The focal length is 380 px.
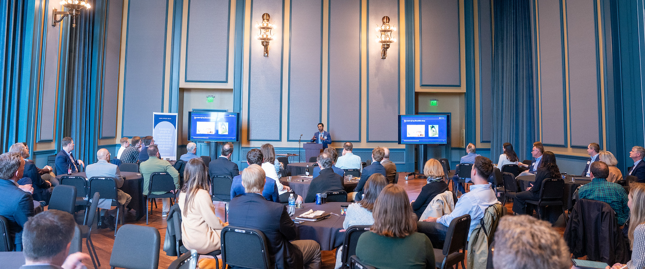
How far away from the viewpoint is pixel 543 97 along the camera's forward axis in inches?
352

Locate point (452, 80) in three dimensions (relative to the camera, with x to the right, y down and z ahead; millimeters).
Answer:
(3899, -1609, 11367)

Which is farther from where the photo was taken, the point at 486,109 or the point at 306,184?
the point at 486,109

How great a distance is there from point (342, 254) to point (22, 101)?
6857 millimetres

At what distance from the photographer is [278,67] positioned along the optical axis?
11.1m

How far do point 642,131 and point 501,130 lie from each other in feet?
14.4

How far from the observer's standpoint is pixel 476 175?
3080mm

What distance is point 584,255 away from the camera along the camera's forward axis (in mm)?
3527

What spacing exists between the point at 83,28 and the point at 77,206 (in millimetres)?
5581

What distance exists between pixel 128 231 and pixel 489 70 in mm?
11289

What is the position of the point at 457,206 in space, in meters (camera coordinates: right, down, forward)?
(1.06, 0.57, 2.96)

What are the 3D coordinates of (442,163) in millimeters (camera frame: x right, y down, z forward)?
(2805, 687, 8852)

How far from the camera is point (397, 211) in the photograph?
2039 mm

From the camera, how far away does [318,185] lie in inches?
167

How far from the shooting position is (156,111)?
10844 millimetres

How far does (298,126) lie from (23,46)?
654cm

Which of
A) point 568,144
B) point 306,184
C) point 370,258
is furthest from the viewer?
point 568,144

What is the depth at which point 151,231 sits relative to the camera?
2.18 m

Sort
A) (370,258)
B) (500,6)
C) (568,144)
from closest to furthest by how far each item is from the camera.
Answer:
1. (370,258)
2. (568,144)
3. (500,6)

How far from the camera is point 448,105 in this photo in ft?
39.6

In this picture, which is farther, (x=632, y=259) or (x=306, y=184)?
(x=306, y=184)

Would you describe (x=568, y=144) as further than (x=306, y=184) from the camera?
Yes

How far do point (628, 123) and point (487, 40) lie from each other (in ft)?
18.1
